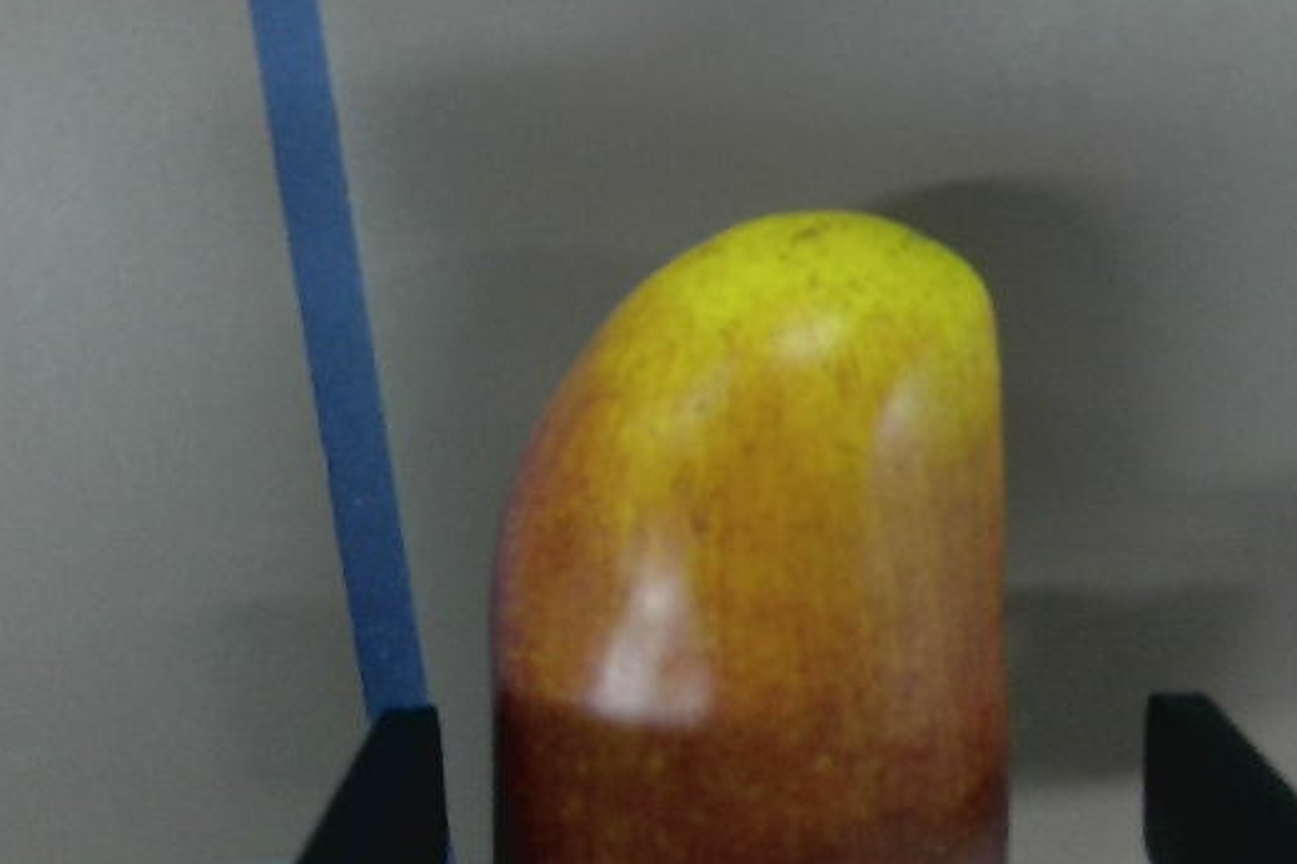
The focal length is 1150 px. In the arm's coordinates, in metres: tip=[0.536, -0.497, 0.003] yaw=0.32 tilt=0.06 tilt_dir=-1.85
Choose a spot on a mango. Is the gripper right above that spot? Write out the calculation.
Mango: pixel (755, 583)
Spot straight below the gripper: (781, 675)
Error right in the picture: about -0.005 m
Error up in the picture: about 0.036 m
Picture right, in the arm's axes = (cos(yaw), sin(yaw)) = (cos(0.32), sin(0.32)) = (0.949, 0.315)
Picture up, in the arm's axes = (-sin(yaw), cos(yaw)) = (-0.315, 0.949)
Move = error right * picture right + error up * picture up = -0.005 * (0.949, 0.315) + 0.036 * (-0.315, 0.949) = (-0.016, 0.033) m
New position = tip + move = (0.536, -0.497) + (-0.016, 0.033) = (0.520, -0.464) m
Distance to move = sqrt((-0.016)^2 + 0.033^2) = 0.037 m
Lined up (within 0.02 m)? 0.037 >= 0.02, so no
